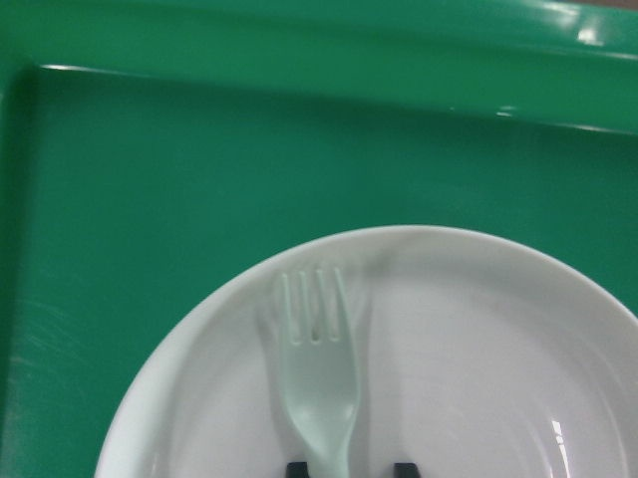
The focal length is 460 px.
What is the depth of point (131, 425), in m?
0.135
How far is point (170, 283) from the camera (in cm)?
15.5
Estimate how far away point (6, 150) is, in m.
0.152
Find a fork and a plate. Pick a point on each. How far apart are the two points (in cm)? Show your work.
Fork: at (320, 387), depth ≈ 14.8 cm
Plate: at (499, 358), depth ≈ 15.0 cm
Offset across the image ≈ 5.9 cm
Depth offset = 15.0 − 14.8 = 0.2 cm
Total distance = √(offset across the image² + depth offset²) = √(5.9² + 0.2²) = 5.9 cm
